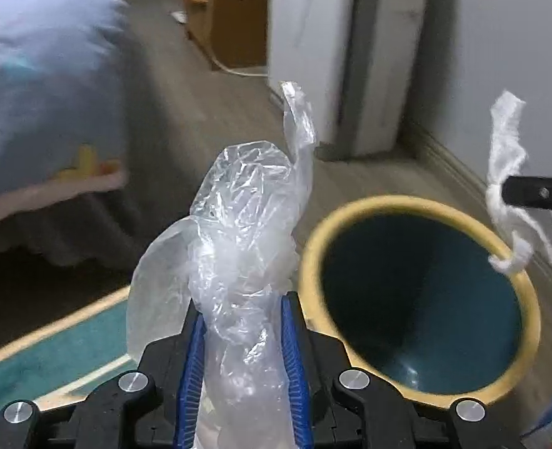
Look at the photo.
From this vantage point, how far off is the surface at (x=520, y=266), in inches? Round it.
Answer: approximately 8 in
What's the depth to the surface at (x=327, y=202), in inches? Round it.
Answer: approximately 33 in
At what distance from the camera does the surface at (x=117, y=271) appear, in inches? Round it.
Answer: approximately 25 in
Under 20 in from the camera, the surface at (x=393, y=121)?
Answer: nope
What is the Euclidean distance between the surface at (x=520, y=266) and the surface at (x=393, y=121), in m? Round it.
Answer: approximately 0.81 m
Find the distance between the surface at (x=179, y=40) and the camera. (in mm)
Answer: approximately 1613 mm
